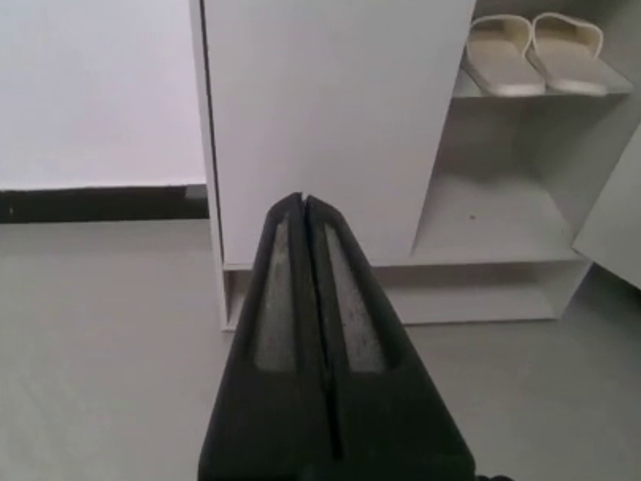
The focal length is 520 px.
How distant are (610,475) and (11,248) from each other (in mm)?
913

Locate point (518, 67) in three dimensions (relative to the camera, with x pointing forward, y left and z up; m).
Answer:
(0.607, -0.219, 0.194)

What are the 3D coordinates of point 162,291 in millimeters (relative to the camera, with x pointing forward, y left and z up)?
(783, 247, -79)

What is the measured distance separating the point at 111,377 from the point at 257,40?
478 millimetres

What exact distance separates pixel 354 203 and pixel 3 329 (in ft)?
1.76

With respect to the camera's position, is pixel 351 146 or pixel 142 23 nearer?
pixel 351 146

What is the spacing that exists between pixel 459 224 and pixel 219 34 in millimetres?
437

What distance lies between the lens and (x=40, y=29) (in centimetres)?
67.4

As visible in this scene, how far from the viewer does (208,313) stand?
763 mm

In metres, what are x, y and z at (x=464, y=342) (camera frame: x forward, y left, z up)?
(0.778, -0.203, -0.147)

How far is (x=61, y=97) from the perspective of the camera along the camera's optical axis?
2.428 feet

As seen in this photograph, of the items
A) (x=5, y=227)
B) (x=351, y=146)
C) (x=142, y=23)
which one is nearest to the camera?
(x=351, y=146)

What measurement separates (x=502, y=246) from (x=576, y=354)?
0.675 feet

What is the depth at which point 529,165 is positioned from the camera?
2.734ft

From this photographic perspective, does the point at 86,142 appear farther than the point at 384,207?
Yes

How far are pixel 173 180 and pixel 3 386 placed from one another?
1.327 ft

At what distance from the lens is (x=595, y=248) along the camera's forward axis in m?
0.70

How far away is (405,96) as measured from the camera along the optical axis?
525 millimetres

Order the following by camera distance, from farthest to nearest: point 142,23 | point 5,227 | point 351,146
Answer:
point 5,227 > point 142,23 > point 351,146

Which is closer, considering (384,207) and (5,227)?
(384,207)

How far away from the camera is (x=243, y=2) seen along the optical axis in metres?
0.44

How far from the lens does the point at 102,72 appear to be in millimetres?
725

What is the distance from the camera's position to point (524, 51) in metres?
0.64
